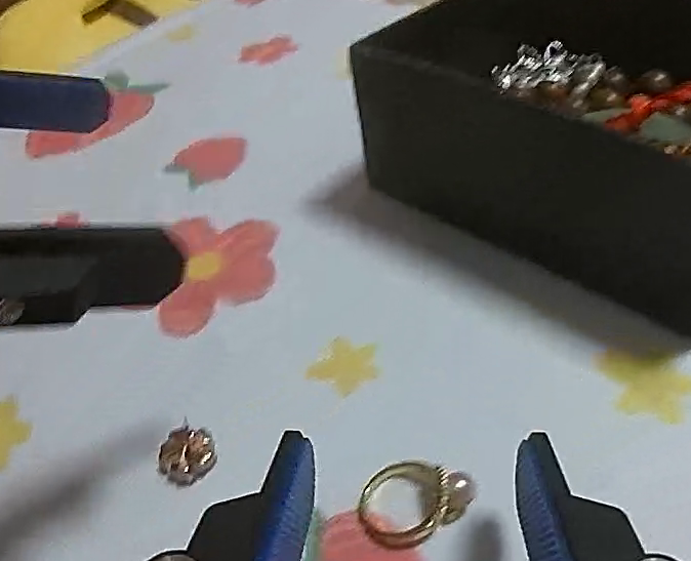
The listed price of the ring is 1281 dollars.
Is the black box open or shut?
Open, with no lid on
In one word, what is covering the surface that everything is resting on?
Tablecloth
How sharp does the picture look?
Slightly soft and grainy
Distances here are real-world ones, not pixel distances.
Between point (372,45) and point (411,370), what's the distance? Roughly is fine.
4 in.
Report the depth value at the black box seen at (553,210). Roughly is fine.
7 in.
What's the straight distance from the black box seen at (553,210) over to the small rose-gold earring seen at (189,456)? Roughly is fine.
5 in.
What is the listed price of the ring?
The ring is listed at 1281 dollars.
